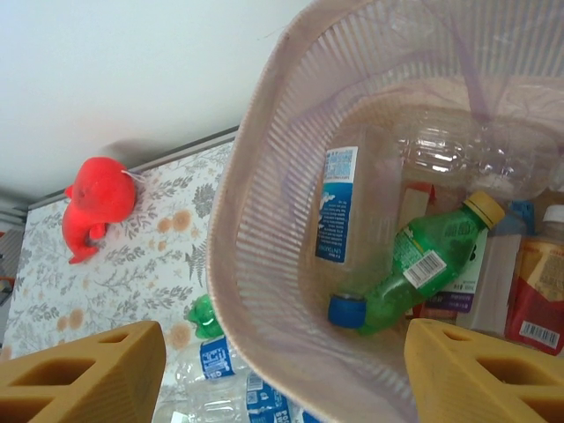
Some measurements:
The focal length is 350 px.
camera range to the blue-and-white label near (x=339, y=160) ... 27.3 centimetres.
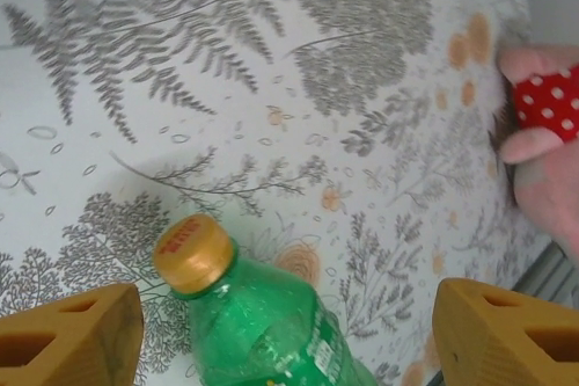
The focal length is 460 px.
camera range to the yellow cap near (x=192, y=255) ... 17.2 centimetres.
